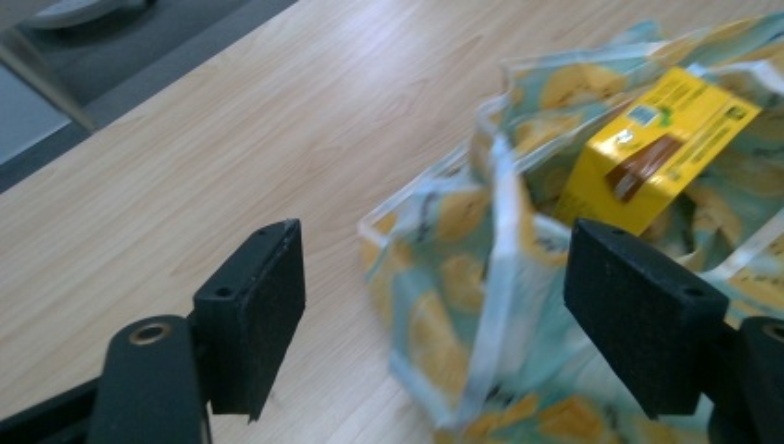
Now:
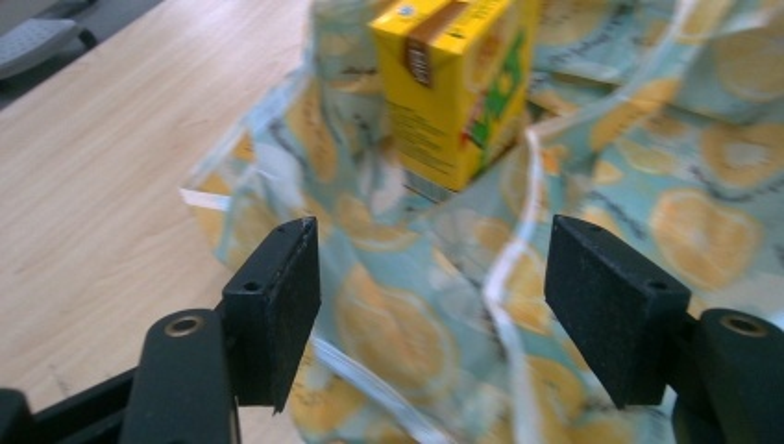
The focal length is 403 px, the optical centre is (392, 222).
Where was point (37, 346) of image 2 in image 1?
hidden
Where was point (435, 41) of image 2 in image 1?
[651, 179]
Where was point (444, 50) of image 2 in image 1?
[658, 190]
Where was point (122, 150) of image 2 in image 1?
[259, 166]
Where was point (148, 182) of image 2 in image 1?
[287, 203]
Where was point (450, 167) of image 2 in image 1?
hidden
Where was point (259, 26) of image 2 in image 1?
[386, 53]
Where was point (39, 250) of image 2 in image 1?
[190, 255]
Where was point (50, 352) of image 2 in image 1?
hidden
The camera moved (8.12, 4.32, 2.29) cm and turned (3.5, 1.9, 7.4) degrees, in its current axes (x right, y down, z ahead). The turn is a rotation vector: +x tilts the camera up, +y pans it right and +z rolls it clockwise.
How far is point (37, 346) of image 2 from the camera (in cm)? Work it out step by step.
Match in image 1: hidden, so can't triangulate
Depth ≈ 22.8 cm
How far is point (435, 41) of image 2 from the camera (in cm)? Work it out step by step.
Match in image 1: (651, 179)
Lens distortion: small
With the camera's turn undone = (651, 179) rotated by (-3.5, -1.9, -7.4) degrees = (625, 173)
Parallax in x = 625 − 435 = 190 px
Pixels from centre = 625 − 392 = 233 px
Depth = (focal length × move right − pixels from centre × move ahead) / parallax = (403 × 8.12 − 233 × 2.29) / 190 = (3272.36 − 533.57) / 190 = 2738.79 / 190 = 14.4 cm
